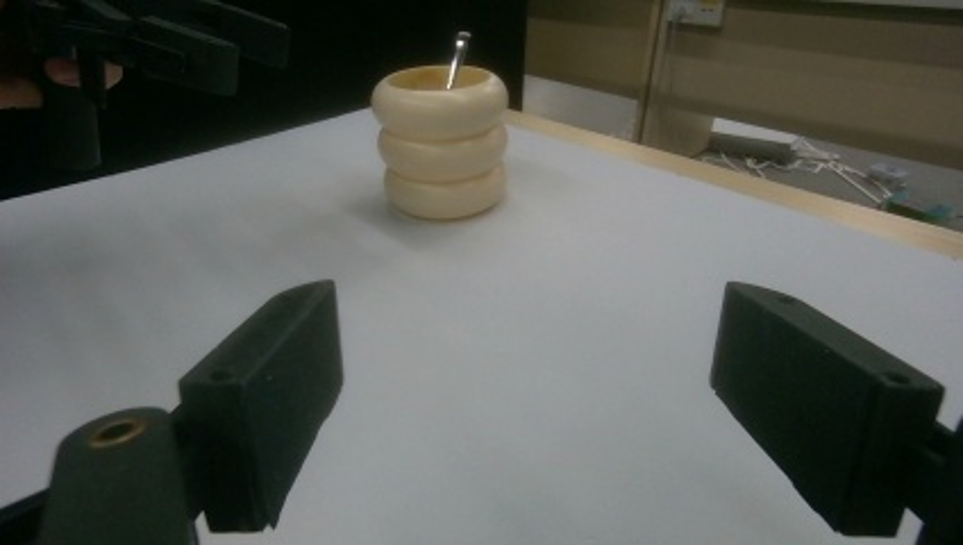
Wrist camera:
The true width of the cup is 0.097 m.
